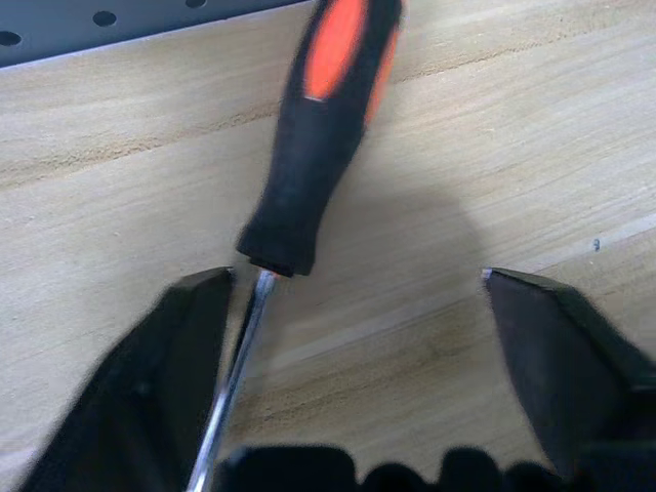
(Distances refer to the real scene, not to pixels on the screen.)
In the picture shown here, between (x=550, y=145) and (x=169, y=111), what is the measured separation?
12.0 cm

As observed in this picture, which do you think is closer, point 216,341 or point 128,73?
point 216,341

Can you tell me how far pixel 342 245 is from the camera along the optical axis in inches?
4.45

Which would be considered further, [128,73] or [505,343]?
[128,73]

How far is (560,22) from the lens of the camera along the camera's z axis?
0.139 m

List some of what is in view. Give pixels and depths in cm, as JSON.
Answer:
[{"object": "slim screwdriver", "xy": [317, 134], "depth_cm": 9.6}]

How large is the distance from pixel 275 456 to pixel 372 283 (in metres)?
0.062

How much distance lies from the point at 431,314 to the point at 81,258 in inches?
3.83

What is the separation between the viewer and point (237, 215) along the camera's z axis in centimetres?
11.5

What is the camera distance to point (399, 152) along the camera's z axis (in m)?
0.123

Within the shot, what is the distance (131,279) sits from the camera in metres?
0.109

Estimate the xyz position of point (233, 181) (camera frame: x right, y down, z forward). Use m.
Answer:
(-0.027, -0.019, 0.117)

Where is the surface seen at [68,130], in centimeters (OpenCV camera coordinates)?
(-7.4, -3.4, 11.5)

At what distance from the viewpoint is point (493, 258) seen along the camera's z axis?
0.119 m

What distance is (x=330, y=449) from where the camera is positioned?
2.36 inches

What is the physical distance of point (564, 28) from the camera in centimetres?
13.9

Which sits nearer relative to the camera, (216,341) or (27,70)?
(216,341)

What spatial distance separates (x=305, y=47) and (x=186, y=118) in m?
0.043
